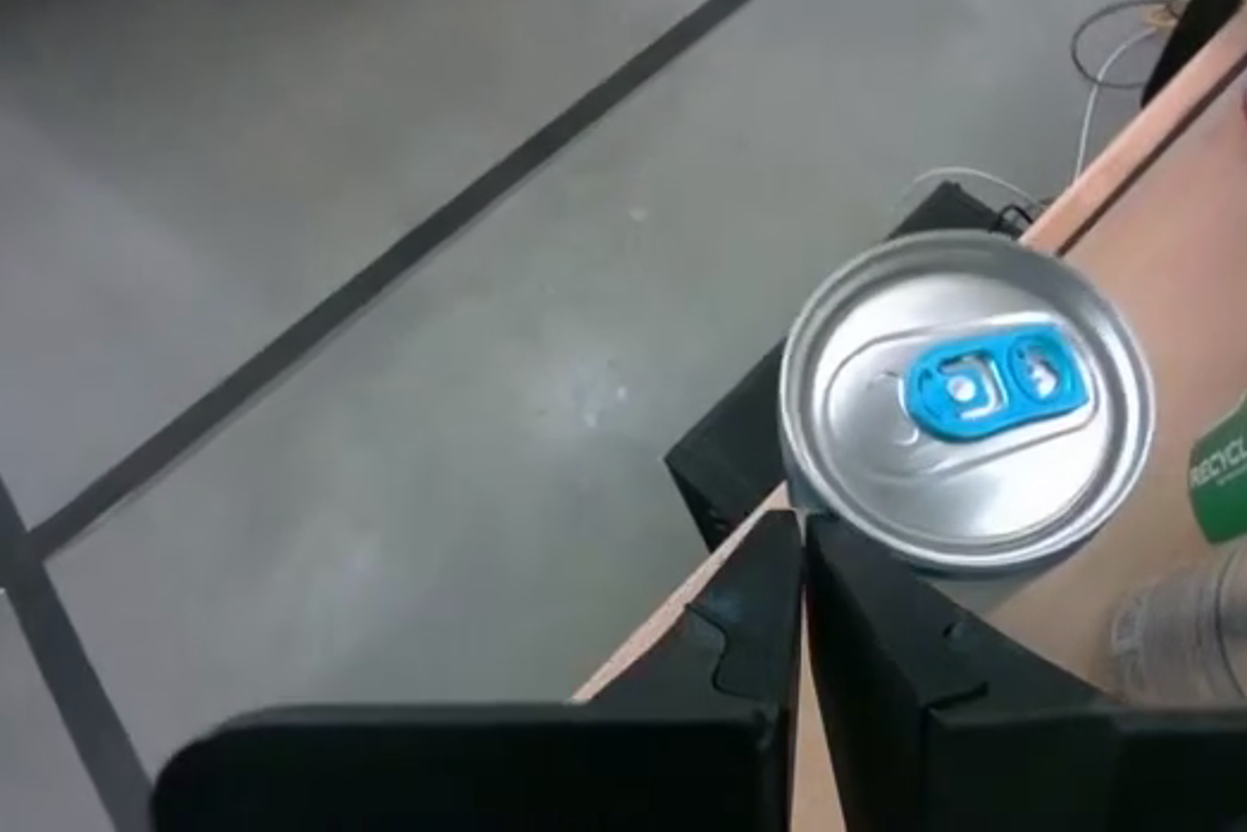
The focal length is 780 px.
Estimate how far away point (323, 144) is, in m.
1.619
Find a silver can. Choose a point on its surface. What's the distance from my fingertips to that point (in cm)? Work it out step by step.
Where the fingertips would meet: pixel (803, 545), depth ≈ 11.0 cm
Silver can: pixel (966, 392), depth ≈ 10.6 cm
Forward = object depth - fingertip depth = 10.6 - 11.0 = -0.4 cm
Right of the fingertips ≈ 2.2 cm
Down from the fingertips ≈ -2.2 cm
Total distance = √(forward² + right² + down²) = √((-0.4)² + 2.2² + (-2.2)²) = 3.1 cm
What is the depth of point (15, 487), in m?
1.387
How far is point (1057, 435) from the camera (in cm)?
10.5
